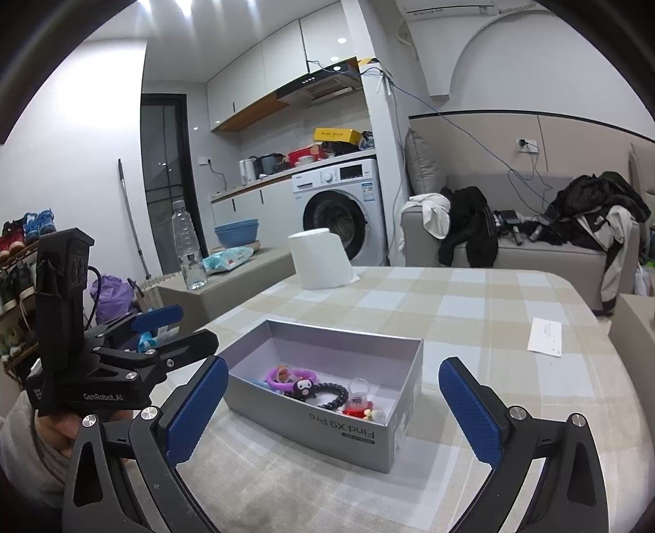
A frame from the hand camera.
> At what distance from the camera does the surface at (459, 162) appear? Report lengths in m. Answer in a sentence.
The camera's distance to the surface at (459, 162) comes out to 1.465 metres.
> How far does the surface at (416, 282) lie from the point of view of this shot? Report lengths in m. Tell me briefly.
The depth of the surface at (416, 282) is 0.499 metres.
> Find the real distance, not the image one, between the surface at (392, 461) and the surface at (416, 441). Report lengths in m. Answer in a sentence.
Taking depth into account, the surface at (392, 461) and the surface at (416, 441) are 0.032 metres apart.
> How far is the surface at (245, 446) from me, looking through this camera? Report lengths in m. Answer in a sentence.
The surface at (245, 446) appears at a camera distance of 0.185 metres.
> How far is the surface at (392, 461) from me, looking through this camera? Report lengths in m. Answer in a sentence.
The camera sees the surface at (392, 461) at a depth of 0.151 metres.
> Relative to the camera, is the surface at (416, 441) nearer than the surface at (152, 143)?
yes
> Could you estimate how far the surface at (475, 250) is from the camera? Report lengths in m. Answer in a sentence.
The surface at (475, 250) has a depth from the camera of 1.010 metres.
